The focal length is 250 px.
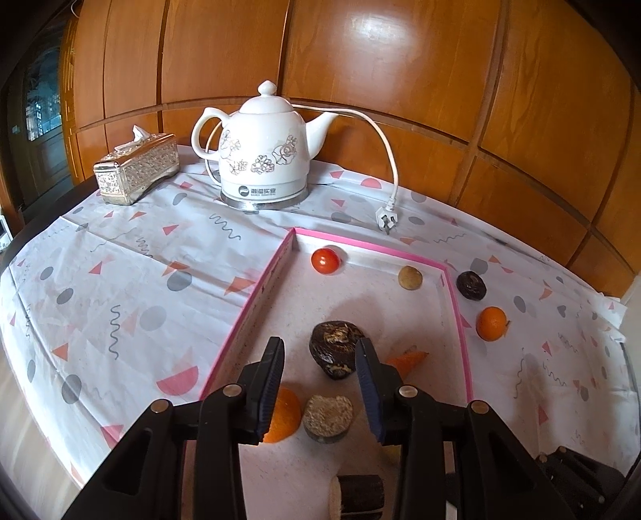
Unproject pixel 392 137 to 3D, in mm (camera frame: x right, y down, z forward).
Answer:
(137, -263, 386)

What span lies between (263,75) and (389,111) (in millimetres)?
265

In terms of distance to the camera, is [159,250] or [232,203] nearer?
[159,250]

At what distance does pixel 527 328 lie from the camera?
259 millimetres

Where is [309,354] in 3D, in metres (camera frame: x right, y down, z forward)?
(-0.007, 0.062, 0.196)

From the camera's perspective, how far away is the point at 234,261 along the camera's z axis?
27.1cm

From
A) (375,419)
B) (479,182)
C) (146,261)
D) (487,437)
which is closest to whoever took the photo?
(487,437)

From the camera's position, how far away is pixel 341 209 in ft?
1.262

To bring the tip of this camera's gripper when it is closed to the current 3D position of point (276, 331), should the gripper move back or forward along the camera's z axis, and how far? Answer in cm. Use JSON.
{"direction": "forward", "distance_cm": 7.8}

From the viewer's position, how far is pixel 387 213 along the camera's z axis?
1.148 feet

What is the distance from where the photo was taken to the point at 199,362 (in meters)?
0.179

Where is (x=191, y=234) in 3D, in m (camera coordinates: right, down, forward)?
(-0.172, -0.061, 0.298)

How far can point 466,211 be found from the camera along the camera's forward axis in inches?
16.77

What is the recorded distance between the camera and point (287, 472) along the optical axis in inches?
4.92

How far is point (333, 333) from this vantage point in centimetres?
18.1

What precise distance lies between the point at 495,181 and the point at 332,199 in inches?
12.99

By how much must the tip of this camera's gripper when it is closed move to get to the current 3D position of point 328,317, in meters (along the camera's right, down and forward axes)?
(0.010, 0.001, 0.094)

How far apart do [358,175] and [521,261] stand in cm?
36.7

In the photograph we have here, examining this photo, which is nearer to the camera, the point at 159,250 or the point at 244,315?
the point at 244,315

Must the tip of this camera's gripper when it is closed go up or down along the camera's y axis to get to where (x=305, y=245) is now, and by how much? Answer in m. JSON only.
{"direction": "up", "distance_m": 0.074}

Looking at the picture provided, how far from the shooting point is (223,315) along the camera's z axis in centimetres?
21.6

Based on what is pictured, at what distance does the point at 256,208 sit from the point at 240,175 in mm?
58

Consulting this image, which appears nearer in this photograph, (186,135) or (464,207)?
(464,207)

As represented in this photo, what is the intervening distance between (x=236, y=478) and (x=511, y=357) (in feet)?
1.019

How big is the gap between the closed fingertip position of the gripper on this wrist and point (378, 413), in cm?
6.3

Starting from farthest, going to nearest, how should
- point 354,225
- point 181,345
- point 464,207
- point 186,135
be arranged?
point 186,135 > point 464,207 > point 354,225 > point 181,345

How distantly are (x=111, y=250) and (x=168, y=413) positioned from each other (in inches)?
12.98
